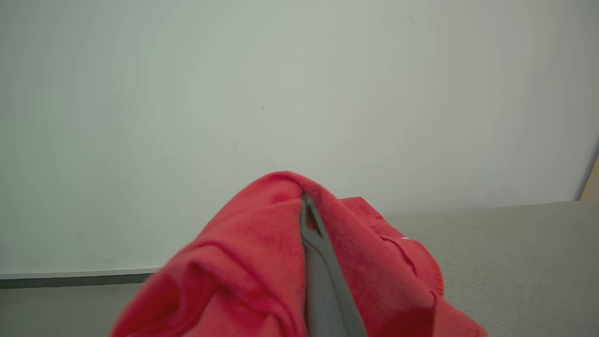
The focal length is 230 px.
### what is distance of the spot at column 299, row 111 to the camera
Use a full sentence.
The spot at column 299, row 111 is at a depth of 26.2 inches.

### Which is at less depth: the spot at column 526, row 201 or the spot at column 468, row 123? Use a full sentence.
When the spot at column 526, row 201 and the spot at column 468, row 123 are compared by distance to the camera, the closer is the spot at column 468, row 123.

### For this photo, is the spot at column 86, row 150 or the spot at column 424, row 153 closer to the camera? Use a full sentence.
Between the spot at column 86, row 150 and the spot at column 424, row 153, the one more in the foreground is the spot at column 86, row 150.

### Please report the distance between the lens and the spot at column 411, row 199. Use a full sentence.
The distance between the lens and the spot at column 411, row 199 is 32.2 inches.

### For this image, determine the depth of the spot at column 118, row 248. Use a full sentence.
The depth of the spot at column 118, row 248 is 29.0 inches.

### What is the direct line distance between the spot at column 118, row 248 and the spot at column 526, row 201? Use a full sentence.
The vector from the spot at column 118, row 248 to the spot at column 526, row 201 has a length of 60.4 inches.

